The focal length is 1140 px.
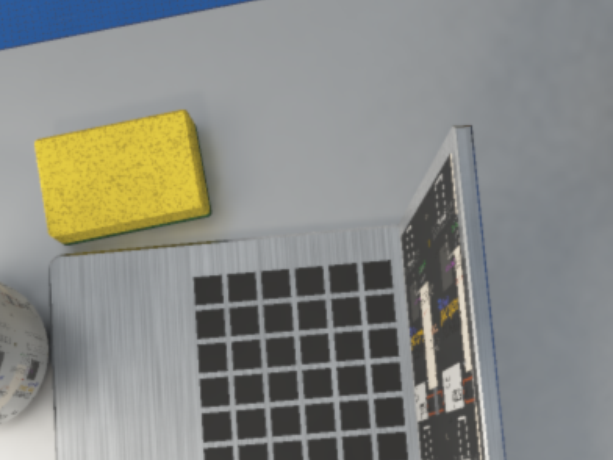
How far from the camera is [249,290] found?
2.097ft

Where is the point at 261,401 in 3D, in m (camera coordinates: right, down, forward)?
(-0.024, 0.094, 0.626)

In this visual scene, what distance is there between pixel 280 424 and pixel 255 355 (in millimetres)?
40

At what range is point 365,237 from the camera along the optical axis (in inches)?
25.22

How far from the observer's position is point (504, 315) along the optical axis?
2.091 ft

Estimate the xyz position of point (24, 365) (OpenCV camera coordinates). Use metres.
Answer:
(-0.150, 0.072, 0.610)

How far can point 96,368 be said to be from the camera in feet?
2.095

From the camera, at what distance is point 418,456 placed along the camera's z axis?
24.18 inches

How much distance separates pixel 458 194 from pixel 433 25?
243 millimetres

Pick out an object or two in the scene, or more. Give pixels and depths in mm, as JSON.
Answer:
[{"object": "sponge", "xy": [122, 177], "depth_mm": 641}, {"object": "laptop", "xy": [286, 437], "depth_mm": 622}]

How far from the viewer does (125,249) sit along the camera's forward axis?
2.139 feet

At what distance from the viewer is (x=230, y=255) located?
645 mm

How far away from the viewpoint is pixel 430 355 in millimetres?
550
